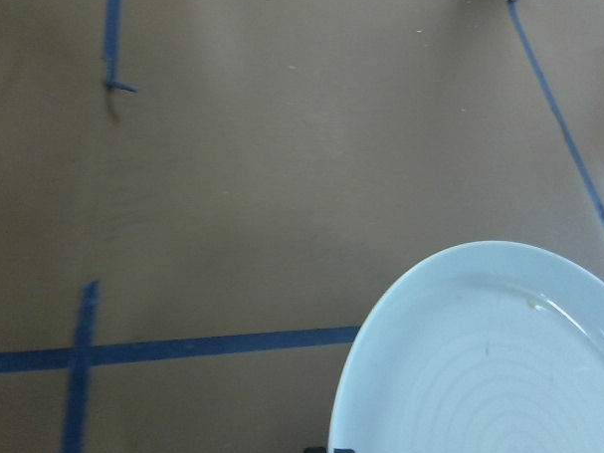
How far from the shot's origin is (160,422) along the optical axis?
0.23 m

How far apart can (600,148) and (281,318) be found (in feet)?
1.16

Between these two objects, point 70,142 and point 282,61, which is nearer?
point 70,142

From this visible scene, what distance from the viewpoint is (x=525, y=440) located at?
20.8 centimetres

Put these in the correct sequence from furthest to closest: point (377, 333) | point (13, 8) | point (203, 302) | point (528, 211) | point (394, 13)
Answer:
point (394, 13) > point (528, 211) > point (13, 8) > point (203, 302) > point (377, 333)

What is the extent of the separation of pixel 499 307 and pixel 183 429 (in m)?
0.17

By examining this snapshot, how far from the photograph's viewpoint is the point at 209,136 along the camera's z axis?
1.012ft

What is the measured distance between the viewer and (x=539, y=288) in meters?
0.23

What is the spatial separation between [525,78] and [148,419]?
433mm

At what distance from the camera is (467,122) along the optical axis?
0.39 meters

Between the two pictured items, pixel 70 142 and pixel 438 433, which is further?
pixel 70 142

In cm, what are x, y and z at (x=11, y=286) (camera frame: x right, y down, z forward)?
(-14.8, 3.0, 23.3)

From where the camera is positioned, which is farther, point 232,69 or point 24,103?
point 232,69

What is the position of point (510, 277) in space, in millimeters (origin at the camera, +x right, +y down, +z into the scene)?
(102, 25, 226)

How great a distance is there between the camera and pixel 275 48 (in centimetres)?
36.3

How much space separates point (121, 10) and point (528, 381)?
1.153ft

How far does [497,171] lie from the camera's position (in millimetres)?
375

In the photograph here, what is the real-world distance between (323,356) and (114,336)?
0.371ft

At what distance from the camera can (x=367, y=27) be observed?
0.41 m

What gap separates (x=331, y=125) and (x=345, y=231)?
8.7cm

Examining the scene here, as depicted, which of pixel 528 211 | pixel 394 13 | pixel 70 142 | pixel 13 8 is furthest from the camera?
pixel 394 13

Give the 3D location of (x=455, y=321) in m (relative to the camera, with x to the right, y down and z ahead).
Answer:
(0.071, 0.044, 0.214)

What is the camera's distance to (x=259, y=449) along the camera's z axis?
23.3cm
